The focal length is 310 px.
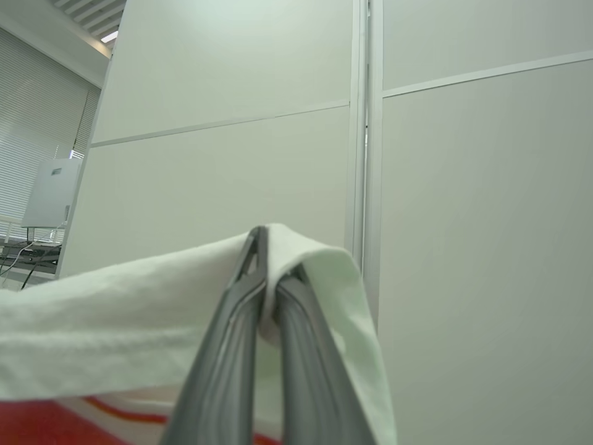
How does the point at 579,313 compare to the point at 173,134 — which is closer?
the point at 579,313

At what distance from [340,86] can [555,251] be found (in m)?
0.530

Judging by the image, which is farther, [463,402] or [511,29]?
[511,29]

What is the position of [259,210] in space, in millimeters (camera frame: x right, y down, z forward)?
(-91, -30, 732)

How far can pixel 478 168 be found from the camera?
0.585 m

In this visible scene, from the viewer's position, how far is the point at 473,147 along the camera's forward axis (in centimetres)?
59.5

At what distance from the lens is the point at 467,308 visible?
55.5cm

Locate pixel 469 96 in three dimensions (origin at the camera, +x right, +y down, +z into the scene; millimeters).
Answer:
(344, -252, 614)

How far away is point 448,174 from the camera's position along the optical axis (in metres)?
0.601

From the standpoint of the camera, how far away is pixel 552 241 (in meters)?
0.526

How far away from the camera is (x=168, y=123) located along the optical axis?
0.885m

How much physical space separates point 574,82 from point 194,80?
888 mm

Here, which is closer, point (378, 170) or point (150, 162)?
point (378, 170)

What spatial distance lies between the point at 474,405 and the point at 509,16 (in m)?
0.730

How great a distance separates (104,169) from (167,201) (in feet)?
1.024

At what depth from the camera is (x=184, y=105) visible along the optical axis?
877 millimetres

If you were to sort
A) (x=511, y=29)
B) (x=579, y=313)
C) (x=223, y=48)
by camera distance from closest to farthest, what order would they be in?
(x=579, y=313), (x=511, y=29), (x=223, y=48)

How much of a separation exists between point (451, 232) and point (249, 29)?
755mm

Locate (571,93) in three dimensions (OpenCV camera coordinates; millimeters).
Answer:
(493, -231, 550)

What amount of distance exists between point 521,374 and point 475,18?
67.9cm

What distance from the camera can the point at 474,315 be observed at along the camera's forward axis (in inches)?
21.63

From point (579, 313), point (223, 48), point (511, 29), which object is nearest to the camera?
point (579, 313)

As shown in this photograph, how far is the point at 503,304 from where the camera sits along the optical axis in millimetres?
538
